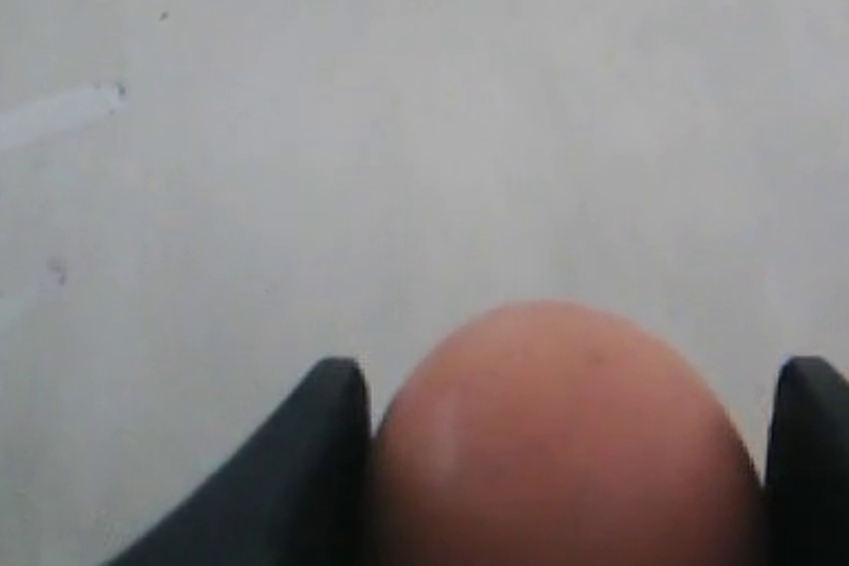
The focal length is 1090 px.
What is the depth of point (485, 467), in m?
0.095
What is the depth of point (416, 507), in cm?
9.7
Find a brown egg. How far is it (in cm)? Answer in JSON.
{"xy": [569, 547], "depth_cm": 9.2}
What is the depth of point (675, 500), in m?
0.095
